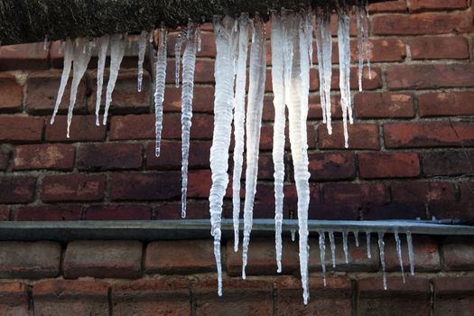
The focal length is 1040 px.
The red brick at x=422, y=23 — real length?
Approx. 0.8ft.
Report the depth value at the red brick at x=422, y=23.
Approx. 7.9ft.
